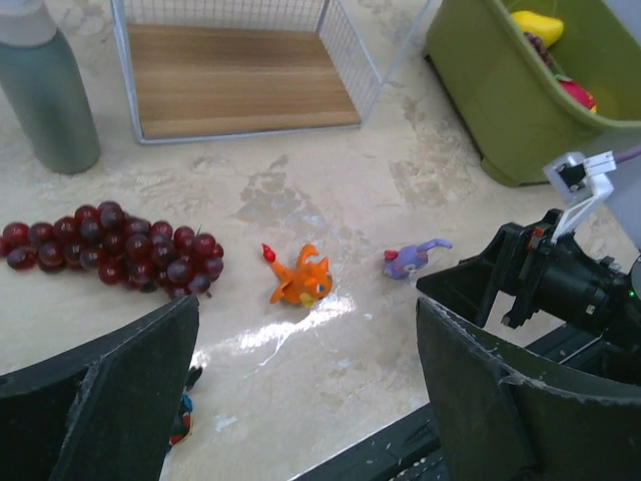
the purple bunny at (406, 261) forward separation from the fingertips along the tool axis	194 millimetres
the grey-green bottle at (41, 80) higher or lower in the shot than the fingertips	Higher
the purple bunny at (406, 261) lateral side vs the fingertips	Right
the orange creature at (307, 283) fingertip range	220 millimetres
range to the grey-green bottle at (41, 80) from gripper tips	315 millimetres
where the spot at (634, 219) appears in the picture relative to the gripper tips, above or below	Above
